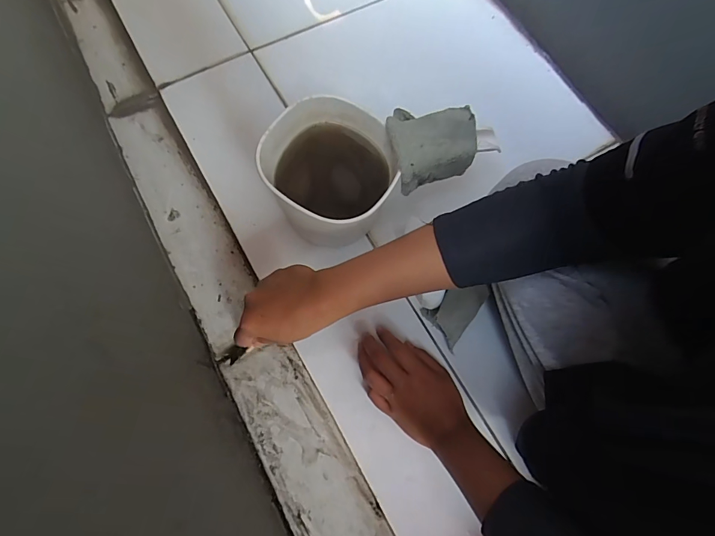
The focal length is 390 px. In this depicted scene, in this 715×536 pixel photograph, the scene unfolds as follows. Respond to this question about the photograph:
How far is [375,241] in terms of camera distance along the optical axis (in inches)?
20.17

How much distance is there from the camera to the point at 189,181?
1.765ft

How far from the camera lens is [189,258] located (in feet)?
1.657

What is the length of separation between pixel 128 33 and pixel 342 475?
0.695 metres

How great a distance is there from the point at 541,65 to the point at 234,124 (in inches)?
19.20

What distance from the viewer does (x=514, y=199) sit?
0.332 m

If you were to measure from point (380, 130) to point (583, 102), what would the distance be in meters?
0.364

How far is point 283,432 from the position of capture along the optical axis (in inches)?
17.60

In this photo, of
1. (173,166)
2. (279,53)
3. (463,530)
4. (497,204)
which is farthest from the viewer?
(279,53)

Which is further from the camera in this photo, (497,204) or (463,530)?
(463,530)

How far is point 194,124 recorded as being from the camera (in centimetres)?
54.3

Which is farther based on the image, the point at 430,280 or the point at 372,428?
the point at 372,428

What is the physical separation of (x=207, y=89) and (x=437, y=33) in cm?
38.9

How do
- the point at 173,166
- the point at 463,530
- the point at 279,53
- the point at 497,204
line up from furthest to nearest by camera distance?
the point at 279,53 → the point at 173,166 → the point at 463,530 → the point at 497,204

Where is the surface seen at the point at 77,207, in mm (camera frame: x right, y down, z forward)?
(-348, -76, 485)

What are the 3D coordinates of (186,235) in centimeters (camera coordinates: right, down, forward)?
(-22.5, -4.3, 51.3)

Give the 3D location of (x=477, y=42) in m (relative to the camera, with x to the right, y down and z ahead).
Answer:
(0.202, -0.378, 0.654)

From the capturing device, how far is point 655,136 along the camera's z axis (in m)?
0.271

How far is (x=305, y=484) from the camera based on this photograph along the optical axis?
0.431 metres

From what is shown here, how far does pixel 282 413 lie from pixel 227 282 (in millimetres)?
175

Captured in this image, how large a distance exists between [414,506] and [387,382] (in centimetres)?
13.6

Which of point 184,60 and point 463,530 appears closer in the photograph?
point 463,530

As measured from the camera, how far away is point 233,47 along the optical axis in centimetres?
58.7
